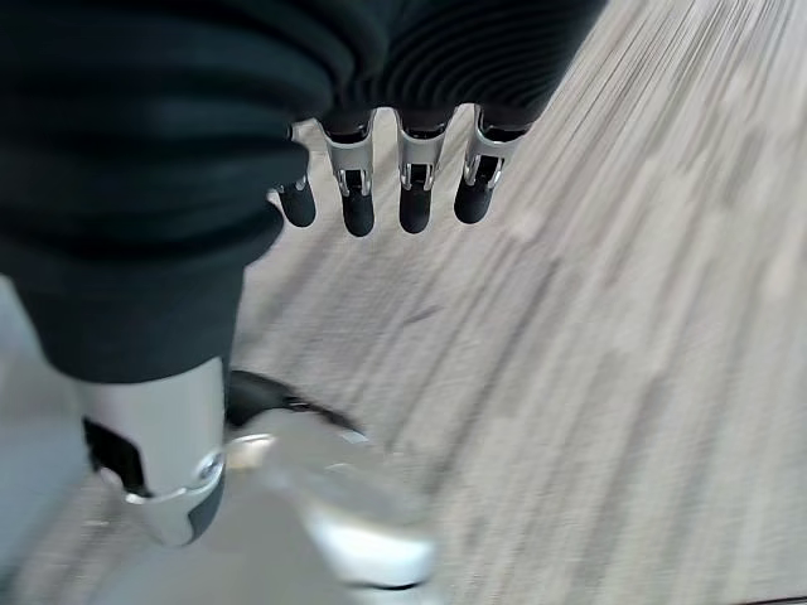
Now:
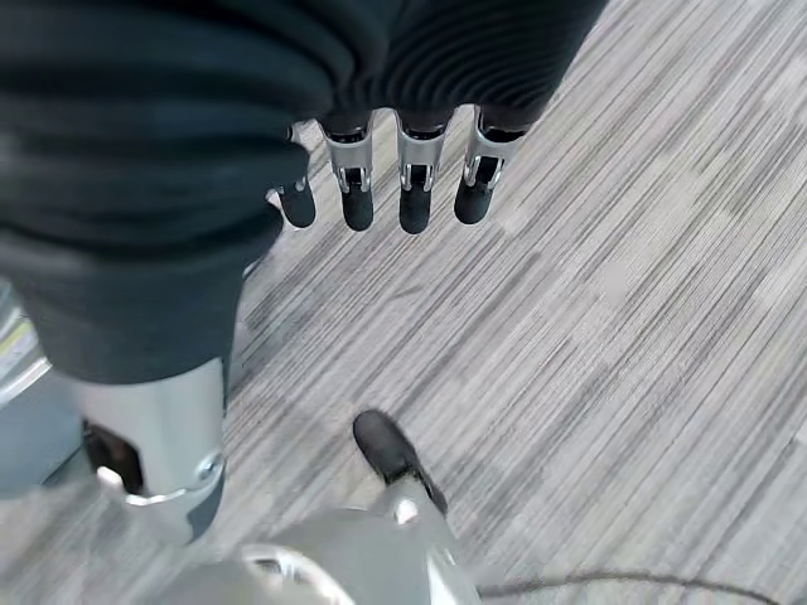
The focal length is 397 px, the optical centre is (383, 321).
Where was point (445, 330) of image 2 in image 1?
[478, 356]
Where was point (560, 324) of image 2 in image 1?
[601, 334]
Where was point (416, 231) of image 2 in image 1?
on the gripper
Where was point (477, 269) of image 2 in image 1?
[499, 280]
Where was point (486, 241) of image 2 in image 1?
[501, 249]
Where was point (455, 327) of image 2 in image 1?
[488, 350]
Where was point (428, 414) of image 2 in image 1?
[481, 461]
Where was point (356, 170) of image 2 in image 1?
on the gripper
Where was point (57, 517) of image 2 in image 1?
out of view
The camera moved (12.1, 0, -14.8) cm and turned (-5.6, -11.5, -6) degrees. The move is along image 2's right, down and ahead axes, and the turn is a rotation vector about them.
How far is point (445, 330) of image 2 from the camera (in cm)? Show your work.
Match in image 1: (478, 356)
Lens distortion: small
With the camera's turn undone = (478, 356) rotated by (5.6, 11.5, 6) degrees = (564, 333)
Parallax in x = 564 - 445 = 119 px
Pixels from centre = 564 - 383 = 181 px
Depth = (focal length * move right - pixels from centre * move ahead) / parallax = (397 * 12.1 - 181 * (-14.8)) / 119 = (4803.7 - (-2678.8)) / 119 = 7482.5 / 119 = 62.9 cm
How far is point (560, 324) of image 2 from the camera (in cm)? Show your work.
Match in image 1: (601, 334)
Lens distortion: small
With the camera's turn undone = (601, 334) rotated by (5.6, 11.5, 6) degrees = (718, 325)
Parallax in x = 718 - 560 = 158 px
Pixels from centre = 718 - 383 = 335 px
Depth = (focal length * move right - pixels from centre * move ahead) / parallax = (397 * 12.1 - 335 * (-14.8)) / 158 = (4803.7 - (-4958)) / 158 = 9761.7 / 158 = 61.8 cm
